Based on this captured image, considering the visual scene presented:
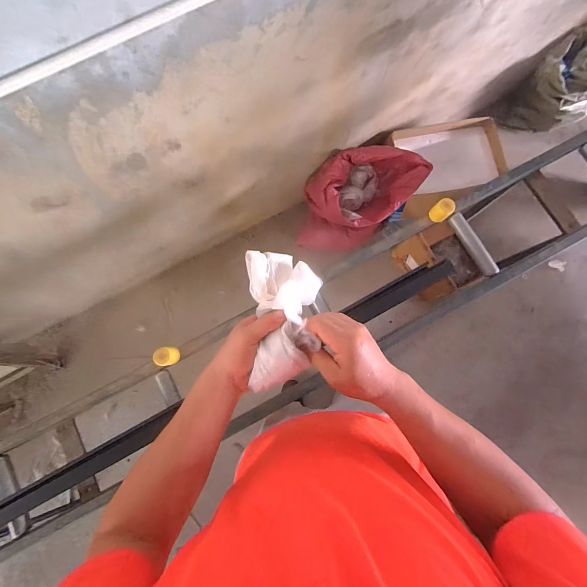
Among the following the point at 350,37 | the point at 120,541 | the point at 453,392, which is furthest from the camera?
the point at 453,392

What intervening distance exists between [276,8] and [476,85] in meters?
1.319

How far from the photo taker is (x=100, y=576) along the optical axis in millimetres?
306

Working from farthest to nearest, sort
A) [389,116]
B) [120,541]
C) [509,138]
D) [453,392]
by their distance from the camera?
[509,138] > [453,392] > [389,116] > [120,541]

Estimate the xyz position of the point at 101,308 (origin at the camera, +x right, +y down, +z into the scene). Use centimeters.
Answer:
(-97.0, 7.7, 155.3)

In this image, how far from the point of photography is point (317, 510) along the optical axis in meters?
0.283

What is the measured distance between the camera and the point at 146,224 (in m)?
1.156

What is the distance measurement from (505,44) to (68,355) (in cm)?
246.7

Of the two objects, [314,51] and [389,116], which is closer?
[314,51]

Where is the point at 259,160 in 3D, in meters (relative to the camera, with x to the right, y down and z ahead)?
(-0.131, -0.504, 1.165)

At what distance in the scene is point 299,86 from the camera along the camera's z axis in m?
0.916

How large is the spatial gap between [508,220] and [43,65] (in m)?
1.855

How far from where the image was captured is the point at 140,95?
0.700m

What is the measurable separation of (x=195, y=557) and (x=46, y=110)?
83.1 centimetres

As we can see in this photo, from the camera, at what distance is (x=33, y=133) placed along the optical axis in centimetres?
66.2

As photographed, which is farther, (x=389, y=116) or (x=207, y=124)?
(x=389, y=116)

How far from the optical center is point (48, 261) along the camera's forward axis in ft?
3.747

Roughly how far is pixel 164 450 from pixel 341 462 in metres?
0.224

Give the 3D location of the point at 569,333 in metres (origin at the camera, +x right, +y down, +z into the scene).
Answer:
(1.409, 0.203, 1.566)

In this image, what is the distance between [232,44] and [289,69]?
198mm

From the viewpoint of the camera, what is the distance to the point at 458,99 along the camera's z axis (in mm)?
1556

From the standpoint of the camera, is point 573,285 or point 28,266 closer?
point 28,266

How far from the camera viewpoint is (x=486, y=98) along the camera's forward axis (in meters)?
1.669
